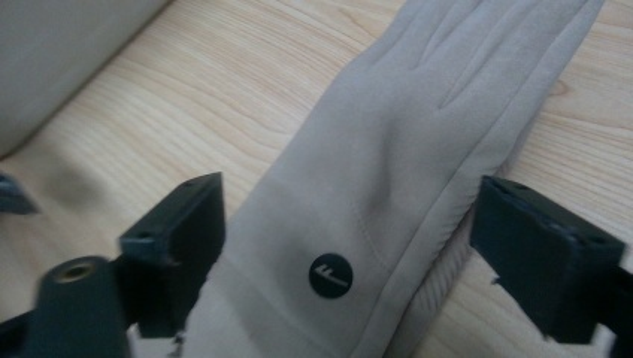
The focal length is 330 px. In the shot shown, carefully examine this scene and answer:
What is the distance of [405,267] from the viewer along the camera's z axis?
0.410 ft

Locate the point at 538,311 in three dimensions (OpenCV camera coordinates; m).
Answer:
(0.049, 0.029, 0.071)

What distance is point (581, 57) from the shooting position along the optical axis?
6.48 inches

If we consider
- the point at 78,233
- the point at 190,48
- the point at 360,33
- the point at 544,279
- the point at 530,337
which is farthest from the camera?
the point at 190,48

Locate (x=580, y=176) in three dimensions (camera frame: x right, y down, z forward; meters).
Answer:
(0.114, -0.001, 0.139)

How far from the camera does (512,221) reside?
3.09 inches

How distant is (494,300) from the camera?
12.3 cm

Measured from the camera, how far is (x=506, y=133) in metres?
0.133

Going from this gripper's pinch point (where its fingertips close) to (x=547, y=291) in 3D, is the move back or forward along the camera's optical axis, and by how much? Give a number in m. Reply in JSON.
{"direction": "back", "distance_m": 0.044}

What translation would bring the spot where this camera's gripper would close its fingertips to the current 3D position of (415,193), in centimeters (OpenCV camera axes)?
(3.2, -0.1, 2.1)

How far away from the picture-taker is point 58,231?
178 mm

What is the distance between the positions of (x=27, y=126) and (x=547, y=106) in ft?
1.001

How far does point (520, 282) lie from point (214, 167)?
0.487 ft

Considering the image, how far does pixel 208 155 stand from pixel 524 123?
0.156m

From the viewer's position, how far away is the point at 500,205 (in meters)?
0.083

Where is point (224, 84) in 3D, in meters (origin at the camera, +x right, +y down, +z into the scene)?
(-0.058, -0.060, 0.205)

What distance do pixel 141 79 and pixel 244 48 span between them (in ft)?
0.246

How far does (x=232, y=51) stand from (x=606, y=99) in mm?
210

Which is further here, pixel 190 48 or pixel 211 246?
pixel 190 48

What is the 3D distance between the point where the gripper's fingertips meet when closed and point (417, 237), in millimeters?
38

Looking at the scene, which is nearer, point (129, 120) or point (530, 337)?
point (530, 337)

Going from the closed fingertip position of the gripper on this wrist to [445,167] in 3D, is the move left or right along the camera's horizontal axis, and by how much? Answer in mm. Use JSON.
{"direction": "right", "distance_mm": 45}

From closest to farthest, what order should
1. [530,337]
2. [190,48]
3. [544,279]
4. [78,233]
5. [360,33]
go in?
[544,279], [530,337], [78,233], [360,33], [190,48]

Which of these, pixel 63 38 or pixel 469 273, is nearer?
pixel 469 273

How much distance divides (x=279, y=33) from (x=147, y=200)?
0.134 m

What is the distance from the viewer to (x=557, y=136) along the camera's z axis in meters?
0.149

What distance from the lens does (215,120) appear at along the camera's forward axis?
7.59 inches
